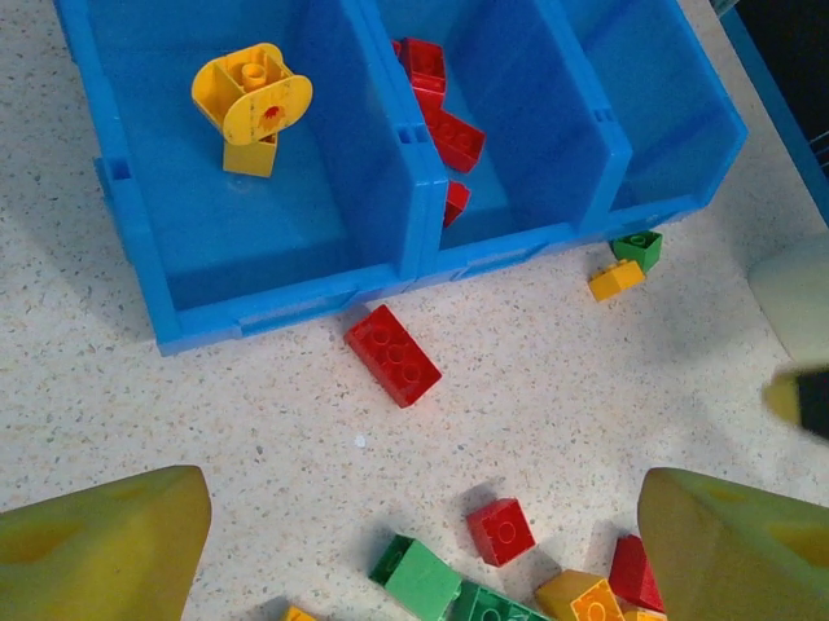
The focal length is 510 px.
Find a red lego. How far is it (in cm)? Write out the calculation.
Location: (378, 339)
Edge pixels: (363, 320), (422, 393)
Apparent span = sqrt((422 - 363)^2 + (393 - 320)^2) = 94 px
Actual span: about 6.3 cm
Depth = focal length * actual span / apparent span = 510 * 6.3 / 94 = 34.2 cm
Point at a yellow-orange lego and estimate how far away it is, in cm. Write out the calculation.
Location: (577, 595)
Edge pixels: (535, 595), (613, 595)
Apparent span = 613 - 535 = 78 px
Actual span: about 5.0 cm
Depth = focal length * actual span / apparent span = 510 * 5.0 / 78 = 32.7 cm
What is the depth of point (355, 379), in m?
0.343
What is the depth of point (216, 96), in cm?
28.9
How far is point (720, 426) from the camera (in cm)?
45.2
